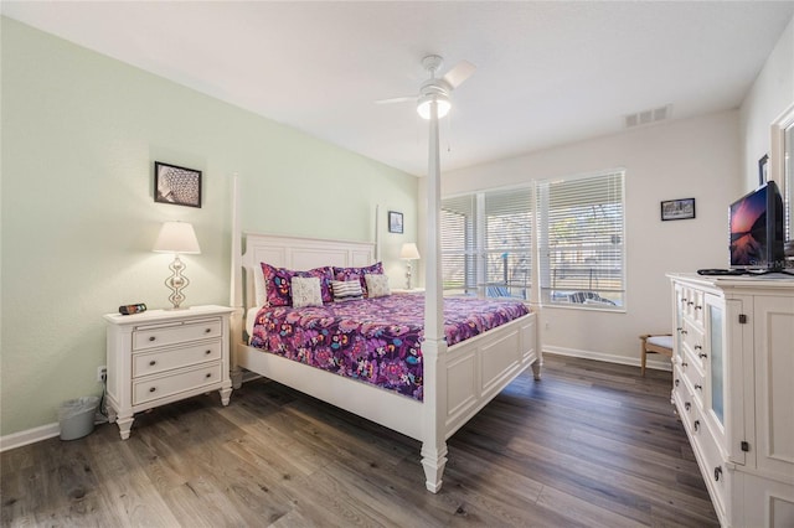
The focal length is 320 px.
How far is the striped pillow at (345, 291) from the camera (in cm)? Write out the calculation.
Opposite edges: (332, 291), (363, 289)
True size ≈ 32.6 cm
Apparent size = √((363 − 332)² + (291 − 289)²) = 31 px
Distance from the camera = focal length × true size / apparent size = 320 × 32.6 / 31 = 336.5 cm
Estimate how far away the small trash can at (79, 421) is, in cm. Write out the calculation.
Opposite edges: (79, 398), (79, 438)
True size ≈ 27.0 cm
Apparent size = 438 − 398 = 40 px
Distance from the camera = focal length × true size / apparent size = 320 × 27.0 / 40 = 216.0 cm
